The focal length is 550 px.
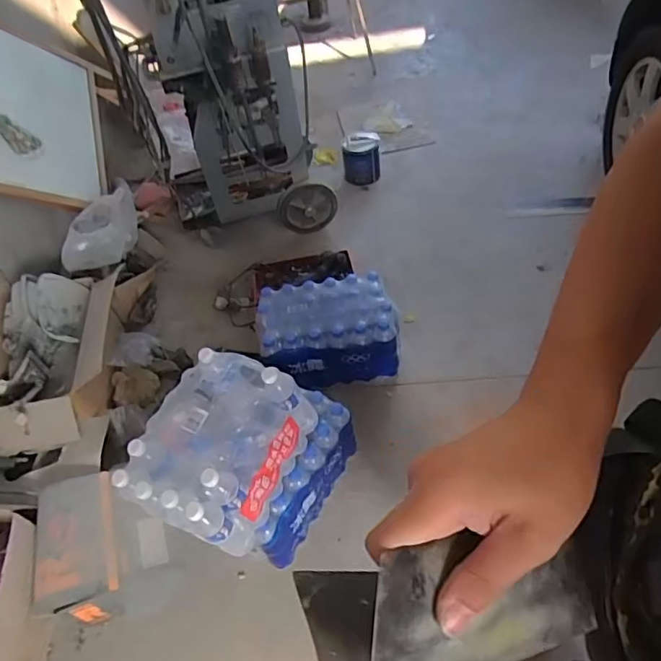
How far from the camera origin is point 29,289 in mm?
1532

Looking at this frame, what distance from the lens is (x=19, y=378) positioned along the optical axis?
4.694 feet

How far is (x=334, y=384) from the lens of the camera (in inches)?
60.84

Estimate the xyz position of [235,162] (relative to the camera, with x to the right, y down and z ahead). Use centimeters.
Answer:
(-31.4, -55.4, 181.2)

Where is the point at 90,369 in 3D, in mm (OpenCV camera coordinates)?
(-695, 112, 1589)

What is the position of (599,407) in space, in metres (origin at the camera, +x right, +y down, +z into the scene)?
(0.137, 0.039, 0.279)

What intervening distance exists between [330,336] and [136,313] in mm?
709

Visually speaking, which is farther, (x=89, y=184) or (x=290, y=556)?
(x=89, y=184)

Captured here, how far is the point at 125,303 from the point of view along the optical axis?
177.3 centimetres

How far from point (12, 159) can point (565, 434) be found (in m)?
1.75

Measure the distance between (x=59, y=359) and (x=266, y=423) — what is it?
0.69m

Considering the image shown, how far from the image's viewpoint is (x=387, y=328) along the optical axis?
1.45m

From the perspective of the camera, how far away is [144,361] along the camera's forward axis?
1653mm

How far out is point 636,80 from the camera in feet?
5.51

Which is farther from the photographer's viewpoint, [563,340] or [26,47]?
[26,47]

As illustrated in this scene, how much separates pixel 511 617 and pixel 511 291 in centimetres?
161.5

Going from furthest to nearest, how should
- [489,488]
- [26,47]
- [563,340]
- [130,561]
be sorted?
[26,47]
[130,561]
[563,340]
[489,488]

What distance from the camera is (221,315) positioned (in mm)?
1779

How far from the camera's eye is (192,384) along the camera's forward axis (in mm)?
1132

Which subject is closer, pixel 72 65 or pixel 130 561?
pixel 130 561

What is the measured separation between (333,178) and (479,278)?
0.79 metres

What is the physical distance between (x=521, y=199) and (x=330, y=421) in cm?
119.3

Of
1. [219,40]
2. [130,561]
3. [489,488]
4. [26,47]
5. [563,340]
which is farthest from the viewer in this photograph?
[26,47]
